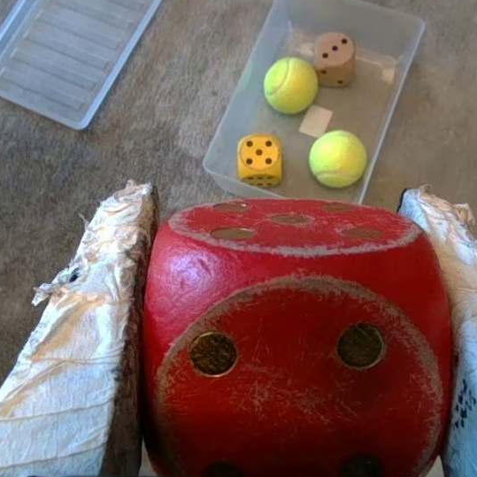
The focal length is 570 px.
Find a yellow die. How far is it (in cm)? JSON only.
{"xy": [258, 148], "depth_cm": 67.3}
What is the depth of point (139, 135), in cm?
74.7
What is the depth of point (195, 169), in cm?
73.0
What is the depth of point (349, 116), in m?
0.729
